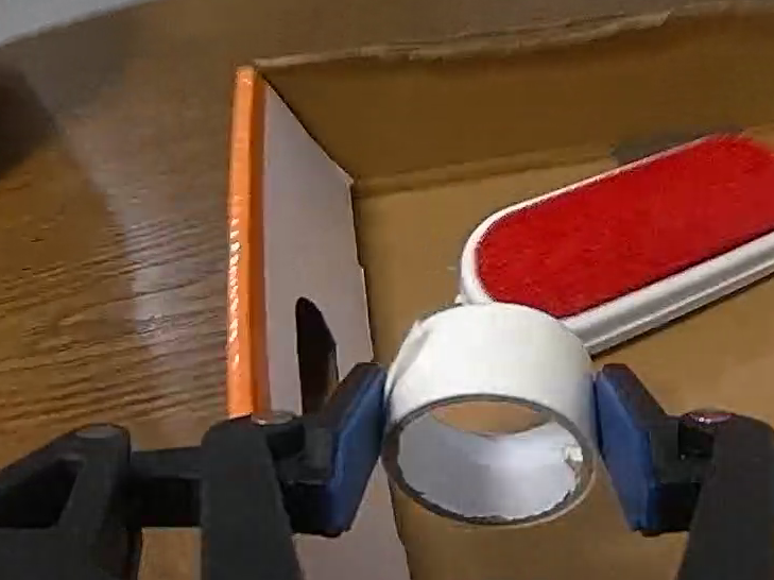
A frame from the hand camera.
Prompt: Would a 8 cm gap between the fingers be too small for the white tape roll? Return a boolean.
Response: false

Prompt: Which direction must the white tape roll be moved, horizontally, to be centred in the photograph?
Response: left

